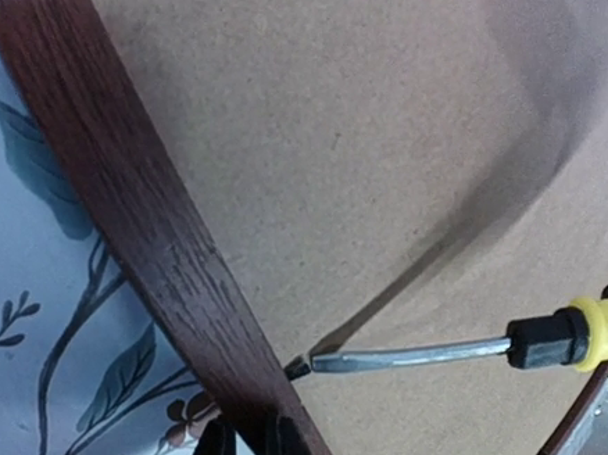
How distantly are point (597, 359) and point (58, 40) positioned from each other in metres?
0.13

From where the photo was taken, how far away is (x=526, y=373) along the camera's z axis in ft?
0.61

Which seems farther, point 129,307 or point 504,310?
point 504,310

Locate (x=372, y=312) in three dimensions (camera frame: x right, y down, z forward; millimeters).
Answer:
(17, 21, 115)

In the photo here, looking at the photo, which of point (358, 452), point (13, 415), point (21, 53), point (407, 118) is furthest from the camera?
point (358, 452)

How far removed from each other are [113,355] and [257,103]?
0.186ft

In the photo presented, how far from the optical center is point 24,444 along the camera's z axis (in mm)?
79

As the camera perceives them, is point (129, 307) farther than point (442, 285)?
No

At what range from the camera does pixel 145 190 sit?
0.07 metres

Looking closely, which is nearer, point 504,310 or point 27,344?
point 27,344

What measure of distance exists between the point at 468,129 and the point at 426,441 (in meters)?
0.10

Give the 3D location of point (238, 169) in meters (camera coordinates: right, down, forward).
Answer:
(-0.012, -0.010, 0.084)

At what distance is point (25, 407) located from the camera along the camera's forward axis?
7.8 centimetres

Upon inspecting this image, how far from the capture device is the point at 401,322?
0.12 m

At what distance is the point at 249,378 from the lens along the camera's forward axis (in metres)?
0.09

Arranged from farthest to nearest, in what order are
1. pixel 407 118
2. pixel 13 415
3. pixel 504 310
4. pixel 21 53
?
pixel 504 310 > pixel 407 118 > pixel 13 415 > pixel 21 53

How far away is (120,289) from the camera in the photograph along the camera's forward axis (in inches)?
3.34

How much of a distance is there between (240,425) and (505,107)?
0.11 metres

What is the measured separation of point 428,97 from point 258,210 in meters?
0.05

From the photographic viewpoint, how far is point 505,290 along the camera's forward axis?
15.3 cm

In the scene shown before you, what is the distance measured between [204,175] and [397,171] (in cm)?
4.8

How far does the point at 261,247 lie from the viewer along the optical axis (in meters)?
0.09

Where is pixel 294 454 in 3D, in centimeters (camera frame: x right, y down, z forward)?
(-0.1, 4.1, 7.9)
